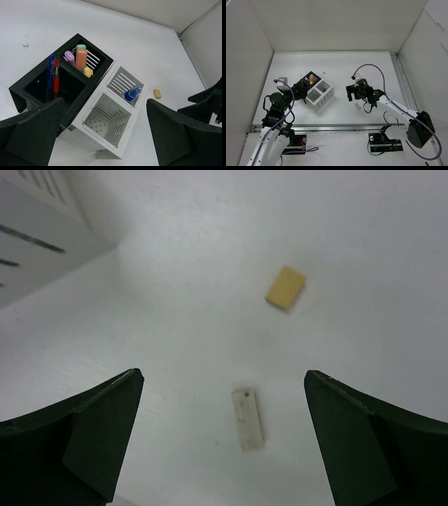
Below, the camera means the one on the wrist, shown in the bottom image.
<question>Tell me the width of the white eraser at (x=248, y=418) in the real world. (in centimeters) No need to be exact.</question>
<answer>roughly 2 cm</answer>
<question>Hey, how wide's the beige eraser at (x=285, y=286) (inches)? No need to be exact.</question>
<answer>About 1 in.</answer>
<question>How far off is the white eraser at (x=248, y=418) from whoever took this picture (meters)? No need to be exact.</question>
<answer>Around 0.24 m.</answer>
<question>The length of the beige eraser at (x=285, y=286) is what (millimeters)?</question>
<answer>Roughly 35 mm at its longest.</answer>
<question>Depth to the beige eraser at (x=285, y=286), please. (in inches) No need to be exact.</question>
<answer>I'd say 9 in.</answer>
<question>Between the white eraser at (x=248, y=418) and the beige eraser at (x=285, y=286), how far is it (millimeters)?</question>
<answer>I'd say 119 mm.</answer>
